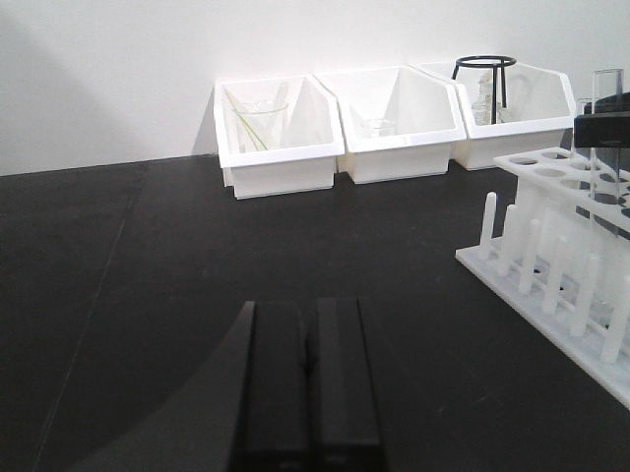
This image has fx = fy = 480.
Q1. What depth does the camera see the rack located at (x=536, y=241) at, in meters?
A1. Roughly 0.390 meters from the viewpoint.

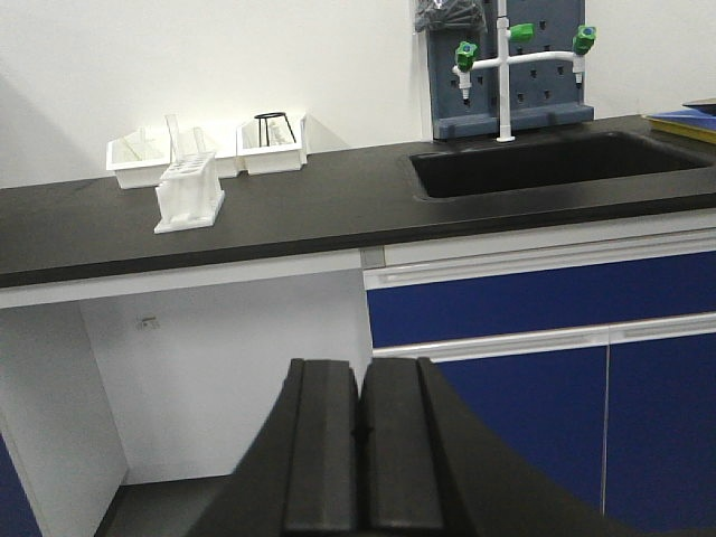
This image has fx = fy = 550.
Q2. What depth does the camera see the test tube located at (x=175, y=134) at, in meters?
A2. Roughly 1.373 meters from the viewpoint.

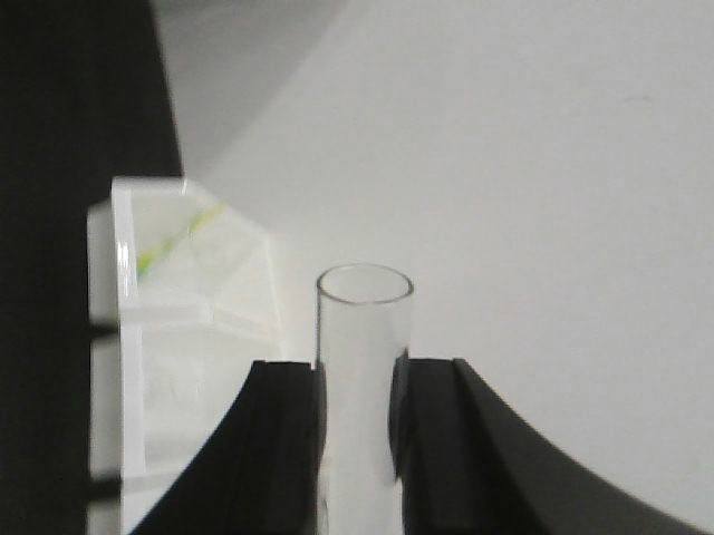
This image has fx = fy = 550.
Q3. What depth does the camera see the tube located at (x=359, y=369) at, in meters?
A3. Roughly 0.108 meters from the viewpoint.

